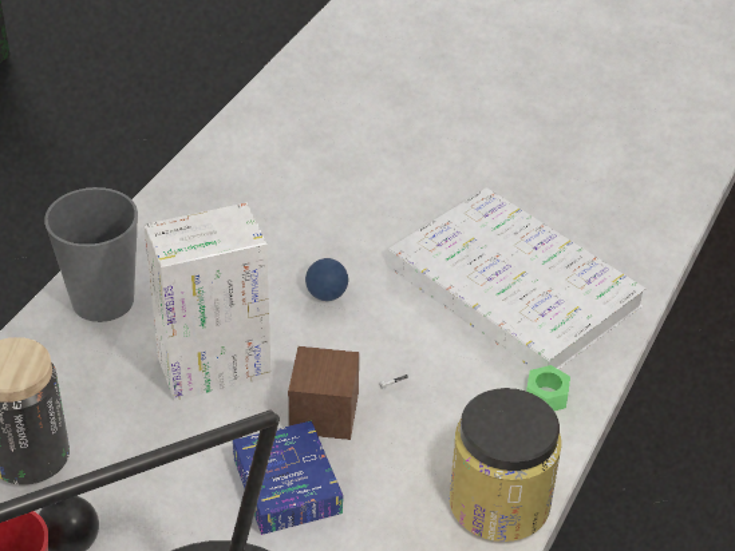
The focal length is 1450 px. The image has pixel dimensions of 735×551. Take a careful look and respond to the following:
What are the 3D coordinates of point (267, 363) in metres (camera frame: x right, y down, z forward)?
(-0.094, 0.082, 1.351)

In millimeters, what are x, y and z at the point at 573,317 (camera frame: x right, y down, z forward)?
(200, 41, 1399)

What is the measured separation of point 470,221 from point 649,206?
0.692 feet

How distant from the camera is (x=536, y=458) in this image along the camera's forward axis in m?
1.161

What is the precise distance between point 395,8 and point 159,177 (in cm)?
44.1

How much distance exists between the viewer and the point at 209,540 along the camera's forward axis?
120.5cm

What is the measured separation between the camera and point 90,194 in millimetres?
1397

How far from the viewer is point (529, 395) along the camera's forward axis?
3.968ft

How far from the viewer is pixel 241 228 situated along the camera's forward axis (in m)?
1.267

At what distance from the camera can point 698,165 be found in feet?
5.330

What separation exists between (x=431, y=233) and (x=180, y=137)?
137.9 centimetres

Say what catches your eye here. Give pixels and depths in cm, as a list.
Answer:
- block [324, 391]: 127.7 cm
- ball [70, 526]: 117.5 cm
- box [209, 300]: 127.2 cm
- cup [95, 265]: 135.3 cm

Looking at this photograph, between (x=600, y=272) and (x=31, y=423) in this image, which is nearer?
(x=31, y=423)

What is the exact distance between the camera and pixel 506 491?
1177 millimetres

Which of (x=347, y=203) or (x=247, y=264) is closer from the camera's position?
(x=247, y=264)

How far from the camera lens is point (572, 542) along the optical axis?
6.842 ft

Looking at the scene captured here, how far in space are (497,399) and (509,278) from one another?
0.256 meters
